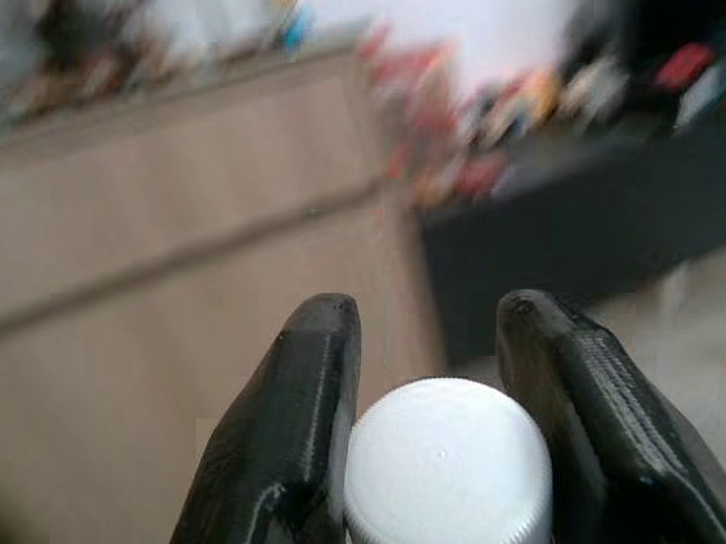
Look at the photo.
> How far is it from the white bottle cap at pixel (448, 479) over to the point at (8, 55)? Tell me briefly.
My estimate is 114.9 centimeters.
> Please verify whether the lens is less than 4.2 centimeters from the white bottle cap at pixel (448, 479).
No
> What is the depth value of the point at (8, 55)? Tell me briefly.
Estimated at 94.5 centimeters.
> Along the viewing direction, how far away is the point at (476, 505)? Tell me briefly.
The depth is 6.3 centimeters.
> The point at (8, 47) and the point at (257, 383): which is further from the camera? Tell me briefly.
That's the point at (8, 47).
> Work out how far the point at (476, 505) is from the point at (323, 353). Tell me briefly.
It comes to 2.7 centimeters.
